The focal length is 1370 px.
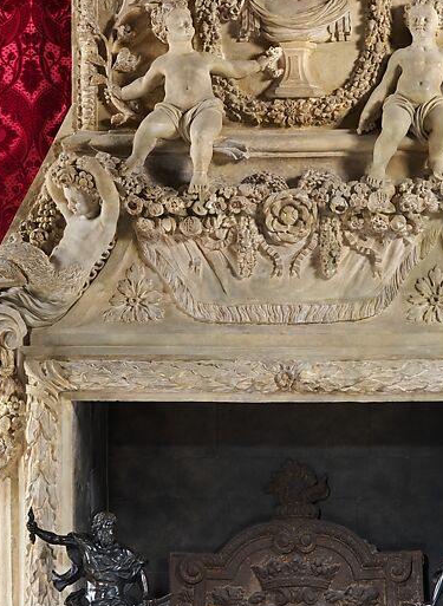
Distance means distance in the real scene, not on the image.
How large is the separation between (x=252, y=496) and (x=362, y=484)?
1.32 ft

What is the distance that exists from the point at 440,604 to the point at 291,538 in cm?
71

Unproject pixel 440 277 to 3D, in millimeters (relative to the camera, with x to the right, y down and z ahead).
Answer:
(735, -87, 4566)

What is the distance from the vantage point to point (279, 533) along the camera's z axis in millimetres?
4921

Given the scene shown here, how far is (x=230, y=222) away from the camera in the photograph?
179 inches

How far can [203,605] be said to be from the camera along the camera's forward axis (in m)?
4.92

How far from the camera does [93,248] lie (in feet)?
15.0

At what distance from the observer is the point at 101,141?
471 centimetres

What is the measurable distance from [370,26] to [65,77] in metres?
1.13

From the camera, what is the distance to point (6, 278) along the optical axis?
4.58m

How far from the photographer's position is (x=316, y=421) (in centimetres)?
498

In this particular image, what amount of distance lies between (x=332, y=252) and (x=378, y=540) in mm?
1143

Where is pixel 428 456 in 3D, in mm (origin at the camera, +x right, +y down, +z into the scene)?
(753, 558, 4975)

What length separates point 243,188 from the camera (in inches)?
179

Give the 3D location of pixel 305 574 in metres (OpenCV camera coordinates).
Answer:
(0.30, 0.96, 4.90)

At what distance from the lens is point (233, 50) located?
15.4 feet

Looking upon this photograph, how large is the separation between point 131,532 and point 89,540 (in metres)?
0.67

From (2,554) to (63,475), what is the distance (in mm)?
357
